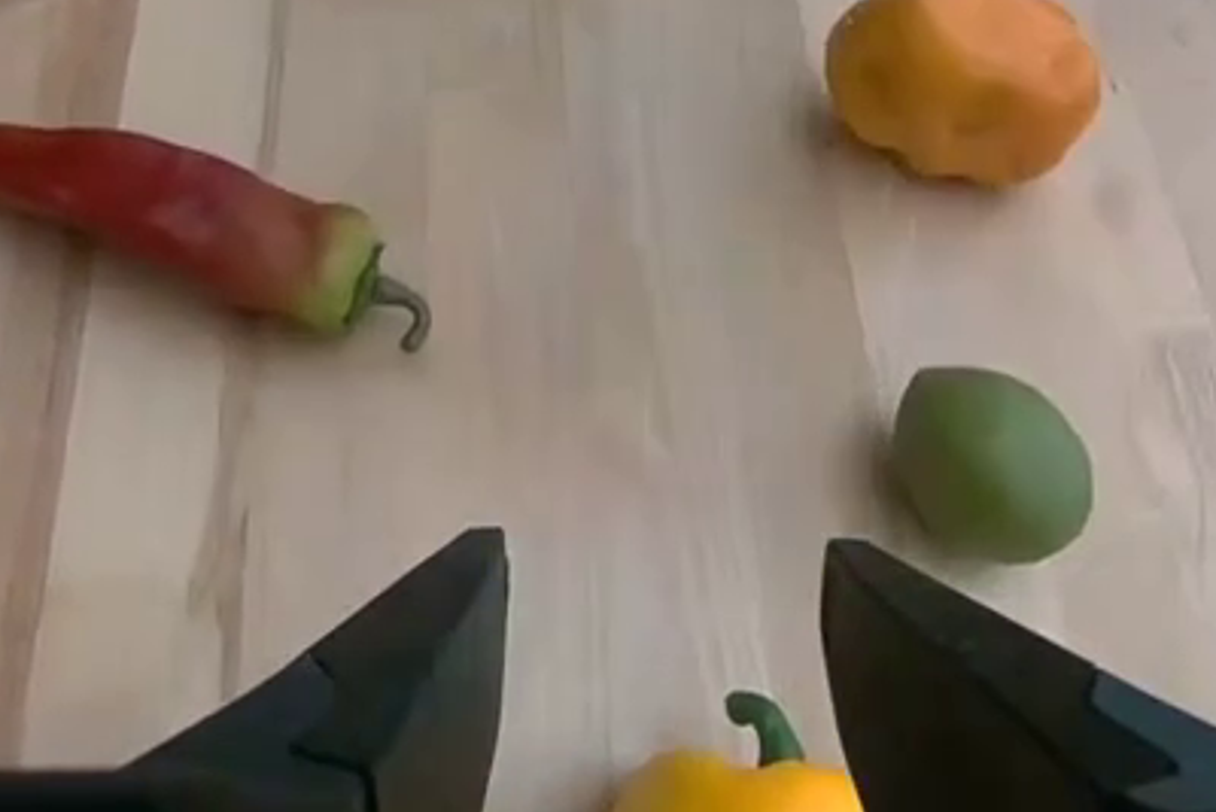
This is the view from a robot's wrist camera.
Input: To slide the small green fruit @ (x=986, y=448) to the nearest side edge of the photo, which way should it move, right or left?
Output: right
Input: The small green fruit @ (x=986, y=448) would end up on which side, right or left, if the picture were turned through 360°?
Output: right
